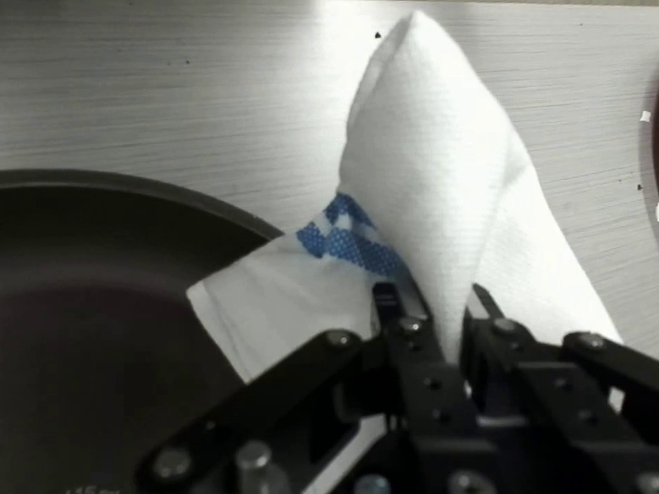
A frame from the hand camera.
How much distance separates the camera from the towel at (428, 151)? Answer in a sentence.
The distance from the camera to the towel at (428, 151) is 14.7 centimetres.
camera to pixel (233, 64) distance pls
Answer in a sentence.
The picture puts pixel (233, 64) at a depth of 28.1 centimetres.
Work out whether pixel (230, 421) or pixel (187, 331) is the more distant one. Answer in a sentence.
Between pixel (230, 421) and pixel (187, 331), the more distant from the lens is pixel (187, 331).
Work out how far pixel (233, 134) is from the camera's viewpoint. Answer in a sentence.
The estimated depth of pixel (233, 134) from the camera is 27.6 centimetres.
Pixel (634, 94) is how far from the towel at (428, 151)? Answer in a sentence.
Taking depth into account, the towel at (428, 151) and pixel (634, 94) are 37.2 centimetres apart.
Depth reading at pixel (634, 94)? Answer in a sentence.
Pixel (634, 94) appears at a camera distance of 42.3 centimetres.
